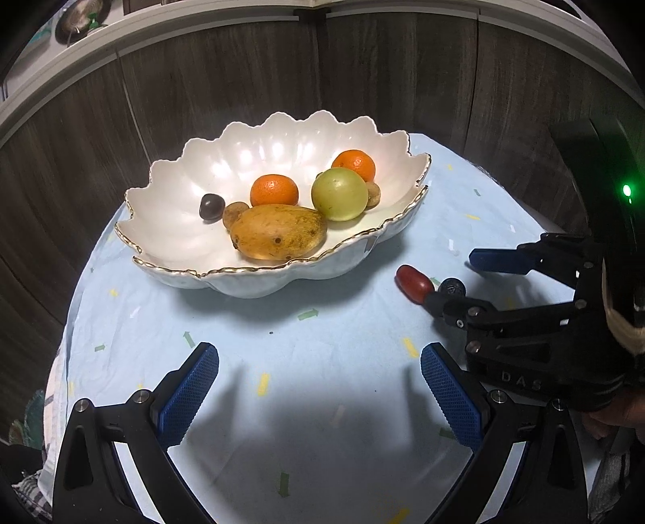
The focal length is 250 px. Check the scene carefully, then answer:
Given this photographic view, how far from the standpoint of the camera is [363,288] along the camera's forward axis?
0.180 meters

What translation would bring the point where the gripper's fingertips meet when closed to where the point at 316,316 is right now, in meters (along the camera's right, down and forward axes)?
(-0.002, -0.006, 0.037)

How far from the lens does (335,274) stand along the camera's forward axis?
5.84 inches

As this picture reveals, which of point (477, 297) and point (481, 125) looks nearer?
point (477, 297)

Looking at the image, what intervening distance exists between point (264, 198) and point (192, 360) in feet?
0.489

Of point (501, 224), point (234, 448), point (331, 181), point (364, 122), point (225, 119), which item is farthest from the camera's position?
point (225, 119)

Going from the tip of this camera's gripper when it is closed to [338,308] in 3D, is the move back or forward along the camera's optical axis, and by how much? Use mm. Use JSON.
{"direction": "forward", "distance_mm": 40}

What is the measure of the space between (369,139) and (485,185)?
167 millimetres

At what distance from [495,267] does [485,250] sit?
0.016 metres

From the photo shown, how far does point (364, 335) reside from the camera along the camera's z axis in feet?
0.510

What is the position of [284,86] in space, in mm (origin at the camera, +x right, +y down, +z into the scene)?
(-82, -431, 445)

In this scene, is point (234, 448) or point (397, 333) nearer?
point (234, 448)

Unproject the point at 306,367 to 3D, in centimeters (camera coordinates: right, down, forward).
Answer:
(-0.8, 5.7, 14.5)

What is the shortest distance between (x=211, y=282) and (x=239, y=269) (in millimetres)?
20

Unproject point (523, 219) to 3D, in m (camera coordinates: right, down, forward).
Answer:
(0.241, -0.064, 0.214)

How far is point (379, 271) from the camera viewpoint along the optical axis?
188 millimetres

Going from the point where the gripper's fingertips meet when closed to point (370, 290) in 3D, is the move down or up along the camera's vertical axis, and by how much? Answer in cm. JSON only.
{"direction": "up", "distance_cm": 2.3}

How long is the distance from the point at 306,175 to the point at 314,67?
0.427 metres

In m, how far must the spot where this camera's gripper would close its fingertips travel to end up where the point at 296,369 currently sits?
0.031

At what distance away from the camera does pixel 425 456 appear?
0.328 ft

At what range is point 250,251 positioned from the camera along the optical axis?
0.580ft

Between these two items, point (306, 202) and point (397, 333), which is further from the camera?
point (306, 202)

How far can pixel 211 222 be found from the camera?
233 mm

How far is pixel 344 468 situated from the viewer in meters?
0.102

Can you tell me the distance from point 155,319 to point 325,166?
0.814 ft

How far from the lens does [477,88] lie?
0.262m

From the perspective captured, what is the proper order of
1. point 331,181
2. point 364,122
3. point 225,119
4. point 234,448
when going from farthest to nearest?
point 225,119
point 364,122
point 331,181
point 234,448
